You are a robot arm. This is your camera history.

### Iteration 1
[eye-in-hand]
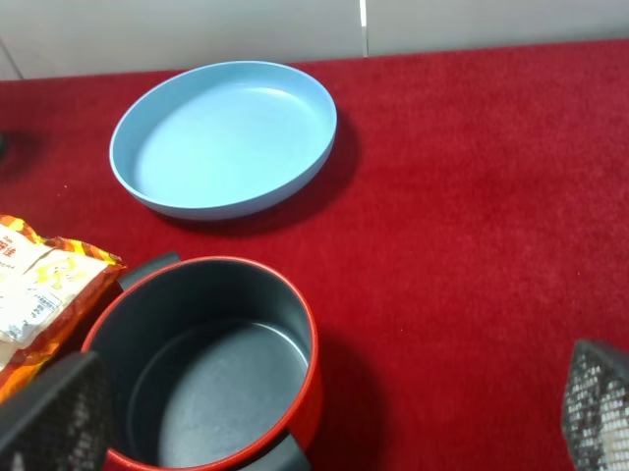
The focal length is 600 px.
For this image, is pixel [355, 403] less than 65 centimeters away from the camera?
Yep

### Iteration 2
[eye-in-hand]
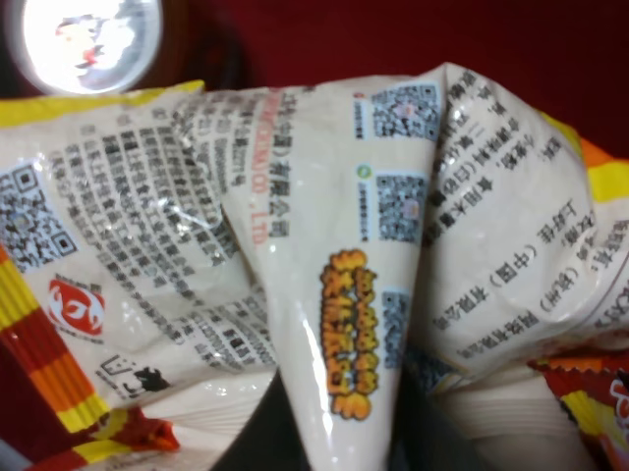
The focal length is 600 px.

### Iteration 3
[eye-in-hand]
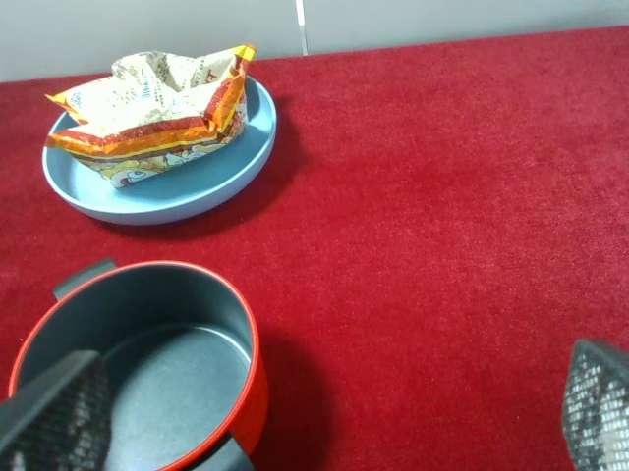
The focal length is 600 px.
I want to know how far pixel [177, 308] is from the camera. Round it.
43 centimeters
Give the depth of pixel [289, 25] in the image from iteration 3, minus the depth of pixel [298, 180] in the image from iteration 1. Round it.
16 centimeters
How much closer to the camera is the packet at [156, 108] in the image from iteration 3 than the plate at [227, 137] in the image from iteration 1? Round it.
11 centimeters
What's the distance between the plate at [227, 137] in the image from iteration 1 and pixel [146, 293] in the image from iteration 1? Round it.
23 centimeters
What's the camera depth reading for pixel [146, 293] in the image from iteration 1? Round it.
40 centimeters
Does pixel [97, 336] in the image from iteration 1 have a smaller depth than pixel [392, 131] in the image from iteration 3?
Yep
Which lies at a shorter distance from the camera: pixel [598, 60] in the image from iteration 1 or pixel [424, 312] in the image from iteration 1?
Pixel [424, 312] in the image from iteration 1
